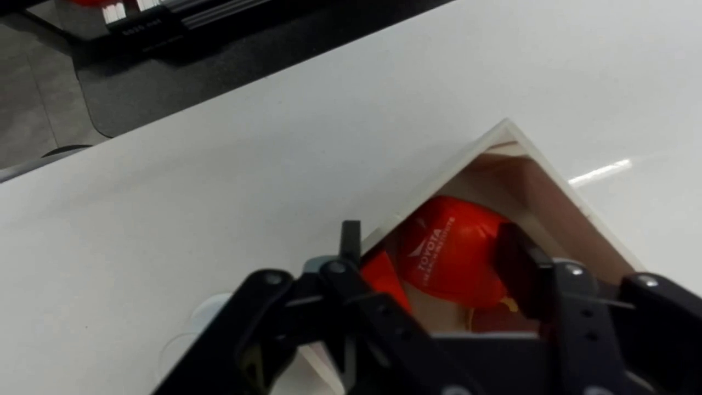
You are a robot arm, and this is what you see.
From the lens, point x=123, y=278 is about 241 mm away.
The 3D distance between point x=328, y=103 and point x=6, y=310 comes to 233 mm.
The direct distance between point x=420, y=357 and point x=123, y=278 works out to 223 mm.
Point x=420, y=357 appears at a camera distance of 78 mm.
